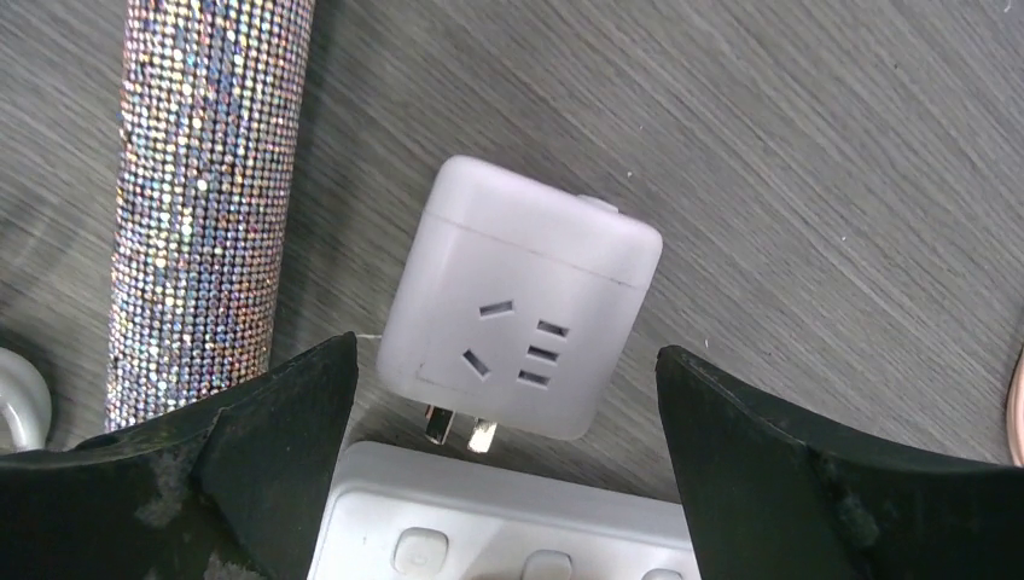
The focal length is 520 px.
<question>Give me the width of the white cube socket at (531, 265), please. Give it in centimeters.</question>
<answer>about 5.5 centimeters</answer>
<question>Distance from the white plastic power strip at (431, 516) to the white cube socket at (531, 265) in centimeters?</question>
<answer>about 8.9 centimeters</answer>
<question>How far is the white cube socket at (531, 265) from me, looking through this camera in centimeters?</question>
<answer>about 11.7 centimeters</answer>
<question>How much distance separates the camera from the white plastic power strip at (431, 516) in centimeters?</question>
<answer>about 15.7 centimeters</answer>
